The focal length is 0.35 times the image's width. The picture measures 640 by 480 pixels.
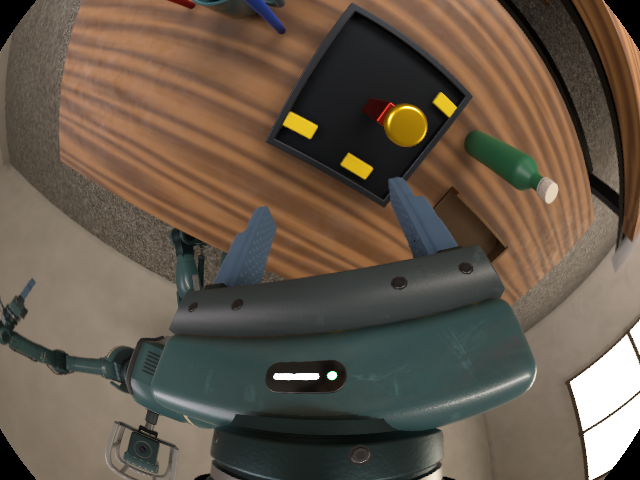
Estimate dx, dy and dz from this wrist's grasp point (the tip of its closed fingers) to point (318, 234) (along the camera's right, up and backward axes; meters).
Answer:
(-0.009, -0.014, -0.266)

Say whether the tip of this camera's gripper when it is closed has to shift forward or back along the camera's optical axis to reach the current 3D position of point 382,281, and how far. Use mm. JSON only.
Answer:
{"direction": "back", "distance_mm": 90}

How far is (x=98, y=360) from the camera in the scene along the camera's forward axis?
1.411ft

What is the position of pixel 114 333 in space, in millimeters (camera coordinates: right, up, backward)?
(-1660, -755, -1150)

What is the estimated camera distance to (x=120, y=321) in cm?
124.8

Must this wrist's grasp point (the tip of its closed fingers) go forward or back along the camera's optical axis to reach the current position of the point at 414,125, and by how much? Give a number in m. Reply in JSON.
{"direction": "back", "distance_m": 0.020}

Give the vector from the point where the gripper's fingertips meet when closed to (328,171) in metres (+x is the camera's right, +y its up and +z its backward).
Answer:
(0.005, 0.065, -0.133)

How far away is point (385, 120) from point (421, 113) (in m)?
0.03

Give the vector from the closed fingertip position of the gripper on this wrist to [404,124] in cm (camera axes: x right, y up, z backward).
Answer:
(5.1, 5.4, 2.0)

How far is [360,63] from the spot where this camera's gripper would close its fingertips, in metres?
0.19

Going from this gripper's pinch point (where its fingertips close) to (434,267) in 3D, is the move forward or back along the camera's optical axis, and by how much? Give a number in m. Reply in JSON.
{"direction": "back", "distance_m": 0.092}

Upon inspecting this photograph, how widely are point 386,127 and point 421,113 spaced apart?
0.090 feet

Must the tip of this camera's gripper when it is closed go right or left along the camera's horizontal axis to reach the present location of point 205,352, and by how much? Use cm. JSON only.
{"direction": "left", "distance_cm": 4.0}

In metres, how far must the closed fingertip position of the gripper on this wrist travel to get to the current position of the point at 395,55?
0.21

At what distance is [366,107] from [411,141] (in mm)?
117

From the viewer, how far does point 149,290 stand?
159.9 cm

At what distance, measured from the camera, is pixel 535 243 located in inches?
16.00

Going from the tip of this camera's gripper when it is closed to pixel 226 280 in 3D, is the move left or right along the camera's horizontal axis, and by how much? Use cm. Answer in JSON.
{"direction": "left", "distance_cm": 5.0}

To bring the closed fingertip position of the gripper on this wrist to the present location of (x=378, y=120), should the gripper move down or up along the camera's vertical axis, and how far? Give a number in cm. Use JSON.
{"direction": "up", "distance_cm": 7.6}

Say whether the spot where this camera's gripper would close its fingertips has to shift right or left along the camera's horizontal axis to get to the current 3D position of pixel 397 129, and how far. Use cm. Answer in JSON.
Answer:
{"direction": "right", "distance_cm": 4.7}
